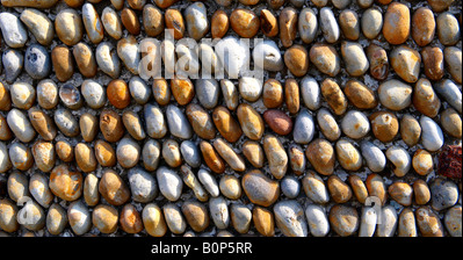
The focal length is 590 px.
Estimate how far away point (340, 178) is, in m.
0.857
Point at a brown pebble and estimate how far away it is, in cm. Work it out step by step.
Location: (397, 23)
Endpoints: (395, 44), (398, 2)
Apparent span = sqrt((398 - 395)^2 + (44 - 2)^2) = 42 px
Physical span: about 5.8 cm
Distance = focal length * physical span / apparent span = 590 * 5.8 / 42 = 81.5 cm
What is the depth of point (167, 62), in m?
0.856
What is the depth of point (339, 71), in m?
0.855
